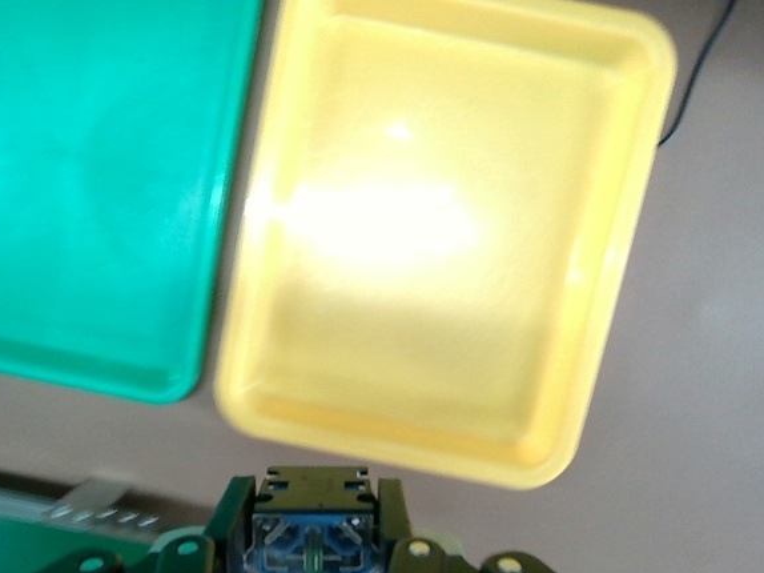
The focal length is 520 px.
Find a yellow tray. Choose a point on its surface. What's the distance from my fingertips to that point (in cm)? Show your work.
Where the fingertips would meet: at (319, 509), depth ≈ 16.4 cm
Yellow tray: at (454, 152), depth ≈ 37.6 cm
Forward = object depth - fingertip depth = 37.6 - 16.4 = 21.2 cm
Right of the fingertips ≈ 8.5 cm
Down from the fingertips ≈ -18.4 cm
Total distance = √(forward² + right² + down²) = √(21.2² + 8.5² + (-18.4)²) = 29.3 cm
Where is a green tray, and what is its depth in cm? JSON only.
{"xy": [81, 119], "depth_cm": 37.9}
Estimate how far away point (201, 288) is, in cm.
37.0
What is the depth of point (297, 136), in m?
0.371
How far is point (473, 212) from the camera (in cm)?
38.0
